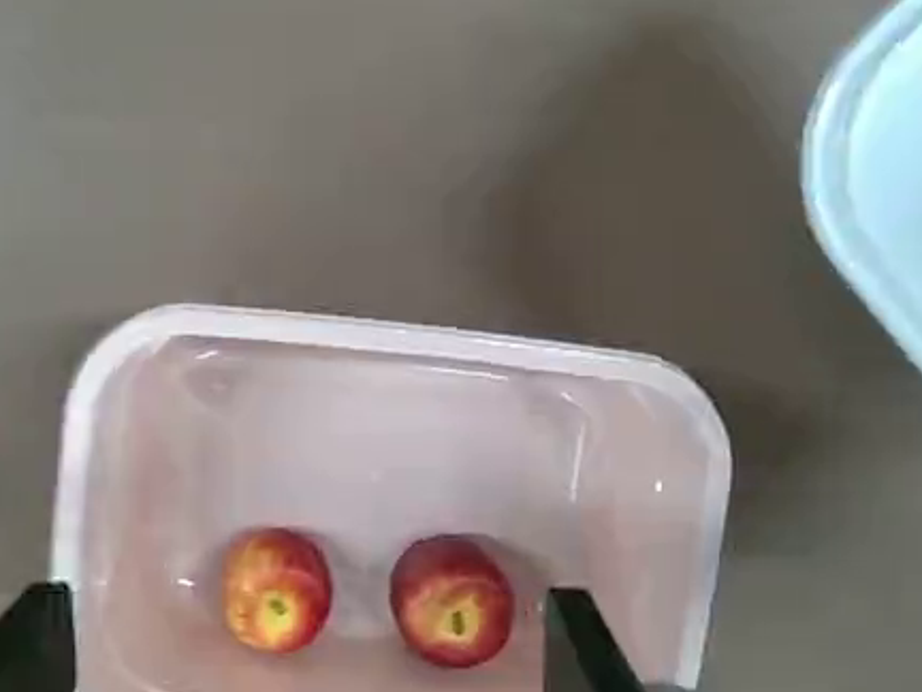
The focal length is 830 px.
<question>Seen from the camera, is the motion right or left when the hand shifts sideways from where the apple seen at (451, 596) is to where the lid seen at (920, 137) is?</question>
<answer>right</answer>
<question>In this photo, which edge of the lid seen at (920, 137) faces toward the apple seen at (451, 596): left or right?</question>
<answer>left</answer>
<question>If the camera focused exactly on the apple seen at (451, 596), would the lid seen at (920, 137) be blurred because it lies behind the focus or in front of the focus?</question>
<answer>in front of the focus</answer>
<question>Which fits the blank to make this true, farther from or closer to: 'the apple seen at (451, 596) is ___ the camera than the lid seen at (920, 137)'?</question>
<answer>farther from</answer>
